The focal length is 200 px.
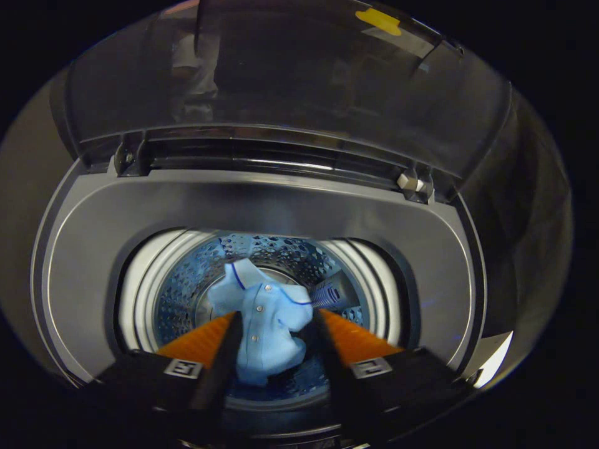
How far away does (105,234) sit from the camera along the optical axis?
4.46 inches

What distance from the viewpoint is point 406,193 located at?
6.53 inches

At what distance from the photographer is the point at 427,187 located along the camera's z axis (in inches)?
6.38

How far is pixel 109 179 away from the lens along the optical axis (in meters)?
0.103

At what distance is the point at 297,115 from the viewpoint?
118 millimetres

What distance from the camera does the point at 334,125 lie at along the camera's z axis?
0.408 feet

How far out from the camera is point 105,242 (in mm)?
114
